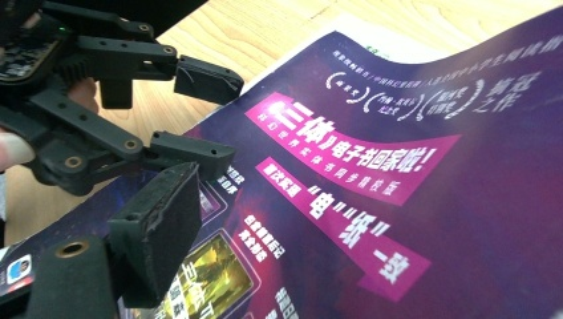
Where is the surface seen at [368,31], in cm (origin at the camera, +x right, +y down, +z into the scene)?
(5.8, -8.5, 19.0)

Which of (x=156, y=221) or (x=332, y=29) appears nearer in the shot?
(x=156, y=221)

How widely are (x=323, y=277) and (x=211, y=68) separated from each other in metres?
0.14

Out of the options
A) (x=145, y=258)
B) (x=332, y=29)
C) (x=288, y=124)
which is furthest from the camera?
(x=332, y=29)

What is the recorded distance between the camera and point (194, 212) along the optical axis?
8.4 cm

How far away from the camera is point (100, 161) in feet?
0.41

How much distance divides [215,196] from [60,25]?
0.12 m

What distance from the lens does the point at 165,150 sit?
0.13m

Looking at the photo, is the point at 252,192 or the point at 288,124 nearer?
the point at 252,192

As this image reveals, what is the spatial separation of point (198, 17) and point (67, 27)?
20.2 cm

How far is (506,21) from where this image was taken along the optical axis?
7.23 inches

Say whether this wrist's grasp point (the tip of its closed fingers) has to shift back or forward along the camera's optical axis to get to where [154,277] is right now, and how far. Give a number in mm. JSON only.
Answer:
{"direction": "back", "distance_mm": 50}

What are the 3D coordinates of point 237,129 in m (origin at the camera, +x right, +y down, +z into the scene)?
(-0.026, -0.018, 0.170)

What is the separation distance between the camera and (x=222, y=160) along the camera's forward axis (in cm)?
14.0

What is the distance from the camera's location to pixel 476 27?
189 millimetres

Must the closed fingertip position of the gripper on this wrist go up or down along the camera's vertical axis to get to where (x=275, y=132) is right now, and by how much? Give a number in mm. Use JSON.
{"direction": "up", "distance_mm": 22}

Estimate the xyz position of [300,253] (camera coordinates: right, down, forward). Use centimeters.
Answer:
(0.8, 3.9, 12.0)

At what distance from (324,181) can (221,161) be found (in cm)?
5.1

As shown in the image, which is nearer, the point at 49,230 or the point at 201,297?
the point at 201,297

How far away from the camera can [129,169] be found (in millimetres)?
131

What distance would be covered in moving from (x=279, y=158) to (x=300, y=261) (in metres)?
0.05

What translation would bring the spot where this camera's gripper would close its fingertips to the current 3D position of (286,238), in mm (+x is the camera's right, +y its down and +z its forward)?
(-6, 28, 13)

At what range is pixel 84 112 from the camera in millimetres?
126

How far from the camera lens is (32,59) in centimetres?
12.9

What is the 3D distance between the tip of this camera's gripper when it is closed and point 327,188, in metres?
0.03

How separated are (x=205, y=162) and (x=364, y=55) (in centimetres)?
11.6

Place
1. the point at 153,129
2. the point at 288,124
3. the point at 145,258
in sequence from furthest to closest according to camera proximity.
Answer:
1. the point at 153,129
2. the point at 288,124
3. the point at 145,258
